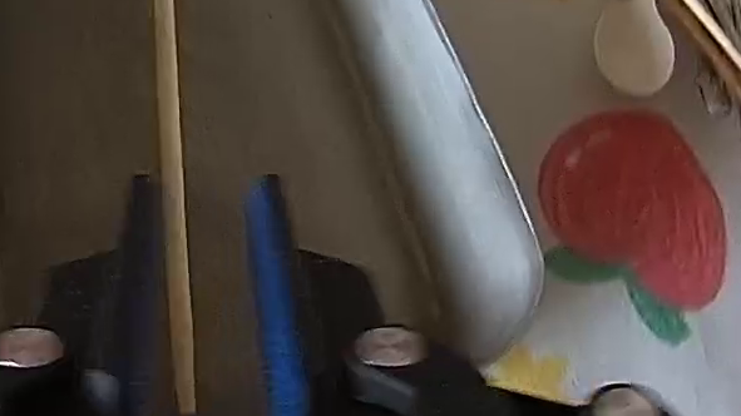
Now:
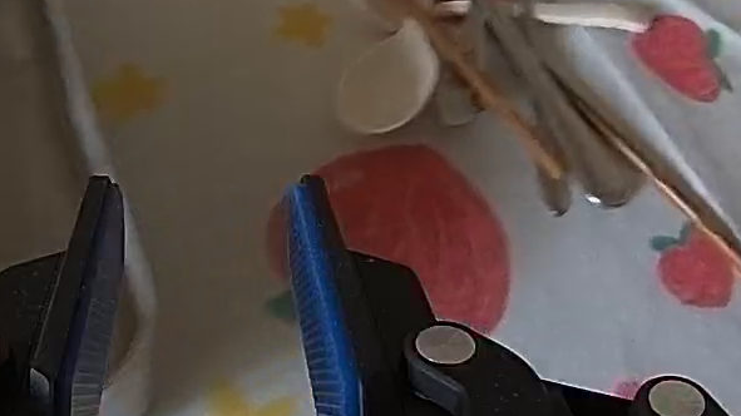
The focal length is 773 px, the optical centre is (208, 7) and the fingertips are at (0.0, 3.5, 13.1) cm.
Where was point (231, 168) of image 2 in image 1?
[510, 110]
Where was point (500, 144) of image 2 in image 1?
[720, 124]
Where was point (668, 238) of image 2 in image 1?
out of view
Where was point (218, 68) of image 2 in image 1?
[481, 7]
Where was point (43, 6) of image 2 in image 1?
out of view
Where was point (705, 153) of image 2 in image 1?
out of view
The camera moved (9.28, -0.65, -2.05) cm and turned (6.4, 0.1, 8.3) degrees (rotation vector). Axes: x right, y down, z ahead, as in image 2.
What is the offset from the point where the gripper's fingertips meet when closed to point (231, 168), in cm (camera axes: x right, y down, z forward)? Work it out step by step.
Match in image 1: (510, 110)
Lens distortion: noticeable, but triangulation still works here
Without the rotation = (510, 110) rotated by (-6.4, -0.1, -8.3) degrees = (532, 153)
Disparity in x = 532 - 231 = 301 px
Pixels from centre = 532 - 208 = 324 px
Depth = (focal length × move right - pixels from centre × move ahead) / disparity = (773 × 9.28 - 324 × (-2.05)) / 301 = (7173.44 - (-664.2)) / 301 = 7837.64 / 301 = 26.0 cm
Right of the camera = (x - centre x) × depth / focal length = (231 - 208) × 26.0 / 773 = 0.8 cm
Down from the camera = (y - centre y) × depth / focal length = (168 - 7) × 26.0 / 773 = 5.4 cm
From the fingertips = (right, down, depth) - fingertips = (0.8, 5.4, 26.0) - (0.0, 3.5, 13.1) = (0.8, 1.9, 12.9) cm
Between the fingers? no
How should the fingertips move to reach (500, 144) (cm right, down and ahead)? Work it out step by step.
Match in image 1: (720, 124)
Lens distortion: too large to triangulate
Estimated depth ≈ 26.1 cm
Right of the camera ≈ 10.5 cm
Down from the camera ≈ 4.9 cm
From the fingertips = (right, down, depth) - fingertips = (10.5, 4.9, 26.1) - (0.0, 3.5, 13.1) = (10.5, 1.4, 13.0) cm
Between the fingers? no
